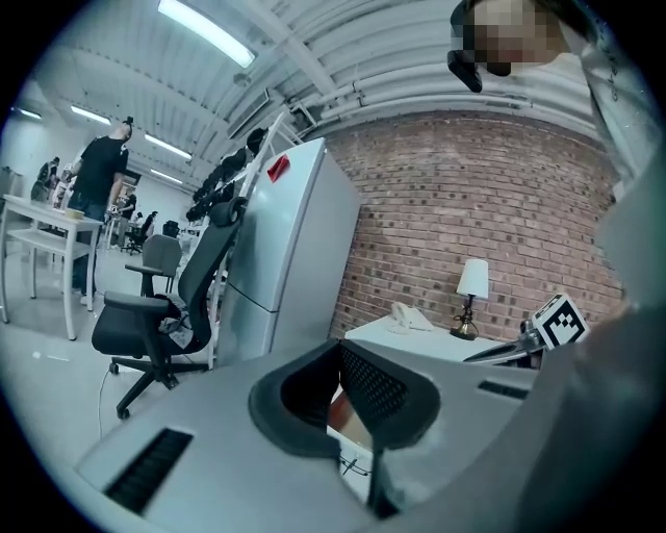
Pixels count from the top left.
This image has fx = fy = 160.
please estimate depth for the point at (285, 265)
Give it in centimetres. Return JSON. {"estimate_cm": 62.9}
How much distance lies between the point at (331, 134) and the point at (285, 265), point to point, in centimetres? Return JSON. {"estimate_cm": 180.9}
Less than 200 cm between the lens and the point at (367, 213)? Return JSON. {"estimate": true}
